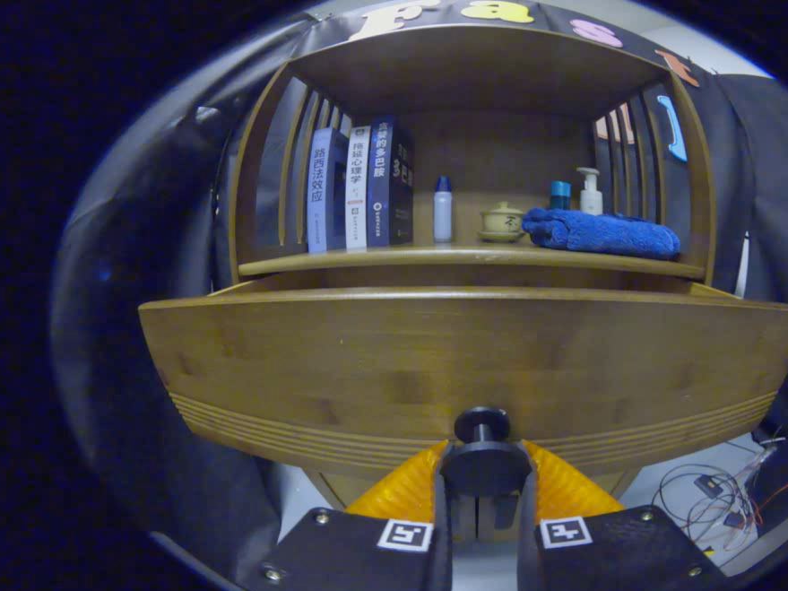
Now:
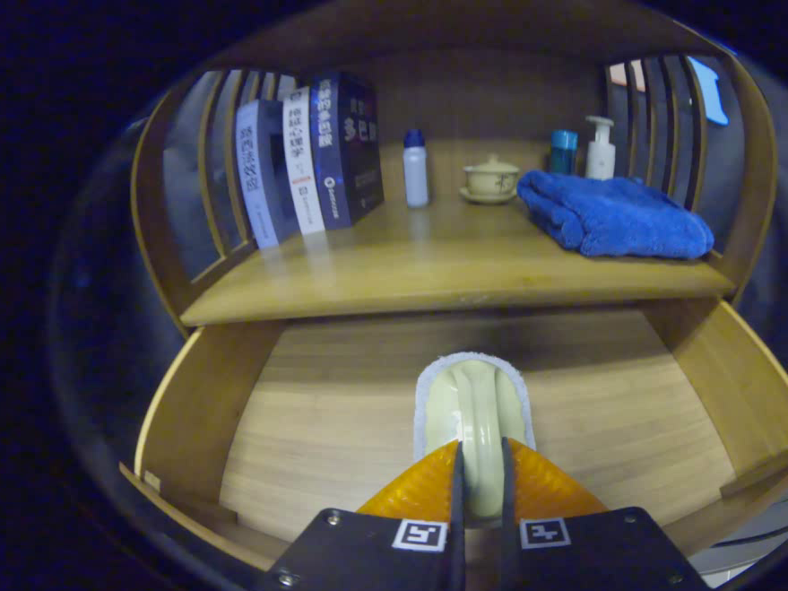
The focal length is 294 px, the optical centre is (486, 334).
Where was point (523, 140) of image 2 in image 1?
[528, 193]
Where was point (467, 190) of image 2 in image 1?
[483, 229]
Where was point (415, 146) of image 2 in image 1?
[443, 191]
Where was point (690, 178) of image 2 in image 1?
[656, 200]
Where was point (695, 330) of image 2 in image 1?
hidden
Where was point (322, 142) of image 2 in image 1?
[376, 173]
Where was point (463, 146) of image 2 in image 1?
[479, 197]
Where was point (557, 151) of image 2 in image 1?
[555, 199]
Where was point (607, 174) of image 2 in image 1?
[596, 216]
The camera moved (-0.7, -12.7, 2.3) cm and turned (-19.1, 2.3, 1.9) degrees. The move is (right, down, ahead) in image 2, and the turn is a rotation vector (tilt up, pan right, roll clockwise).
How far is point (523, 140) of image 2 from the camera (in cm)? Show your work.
Match in image 1: (528, 193)
Lens distortion: too large to triangulate
Depth by eye ≈ 38.5 cm
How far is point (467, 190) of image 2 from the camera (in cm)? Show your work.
Match in image 1: (483, 229)
Lens distortion: too large to triangulate
Depth by eye ≈ 37.1 cm
